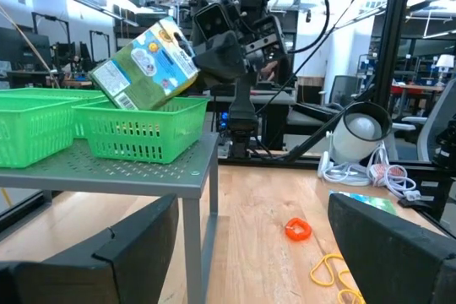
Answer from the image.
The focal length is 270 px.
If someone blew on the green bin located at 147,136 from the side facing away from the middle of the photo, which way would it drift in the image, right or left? right
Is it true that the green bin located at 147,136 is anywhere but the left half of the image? no
